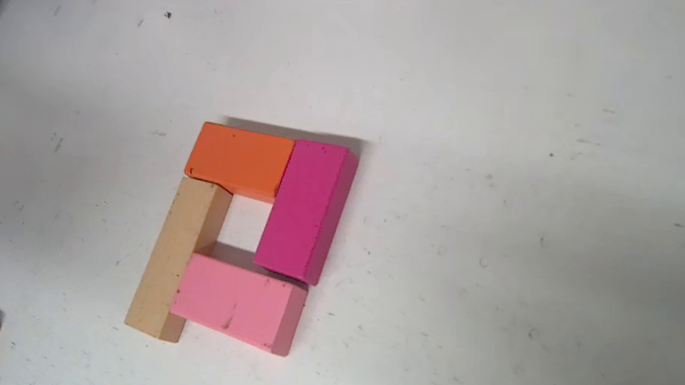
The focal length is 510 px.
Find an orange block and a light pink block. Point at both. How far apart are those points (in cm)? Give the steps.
Orange block: pixel (238, 160), depth ~ 25.4 cm
Light pink block: pixel (243, 304), depth ~ 22.5 cm
Difference across the image ~ 6.3 cm
Depth difference = 25.4 - 22.5 = 2.9 cm
Straight-line distance = sqrt(difference across the image**2 + depth difference**2) = sqrt(6.3**2 + 2.9**2) = 6.9 cm
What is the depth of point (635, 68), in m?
0.208
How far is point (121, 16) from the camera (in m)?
0.359
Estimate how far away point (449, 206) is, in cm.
22.0
